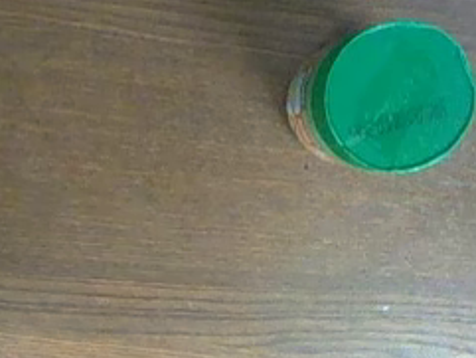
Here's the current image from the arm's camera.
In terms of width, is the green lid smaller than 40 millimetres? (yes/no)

No

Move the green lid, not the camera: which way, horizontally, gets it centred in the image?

Left

